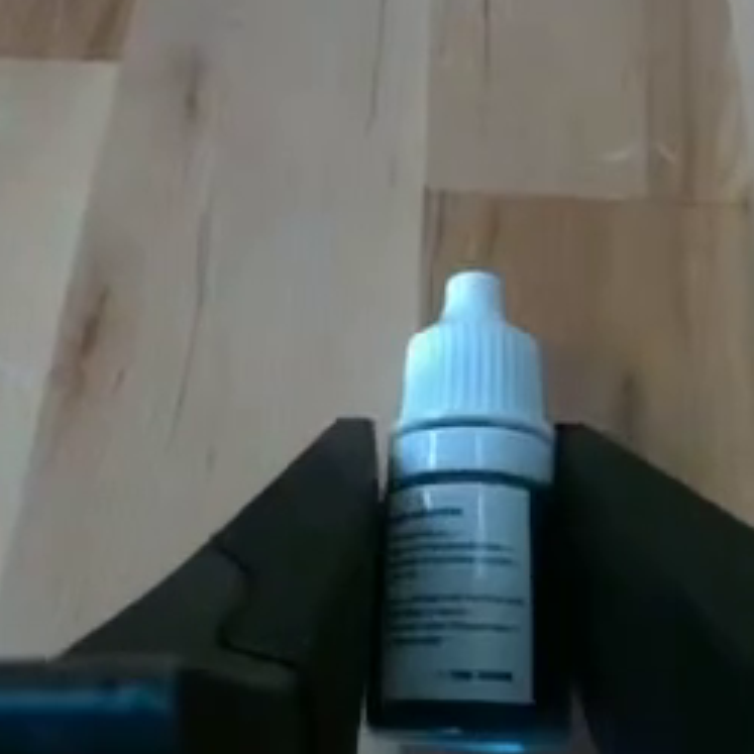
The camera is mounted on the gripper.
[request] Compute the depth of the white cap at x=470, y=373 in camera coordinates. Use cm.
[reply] 9.9 cm.
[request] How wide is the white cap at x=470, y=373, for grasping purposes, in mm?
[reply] 14 mm.
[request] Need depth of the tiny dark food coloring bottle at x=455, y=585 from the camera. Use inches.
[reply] 3.5 in.
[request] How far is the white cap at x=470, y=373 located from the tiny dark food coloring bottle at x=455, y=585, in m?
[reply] 0.021 m.
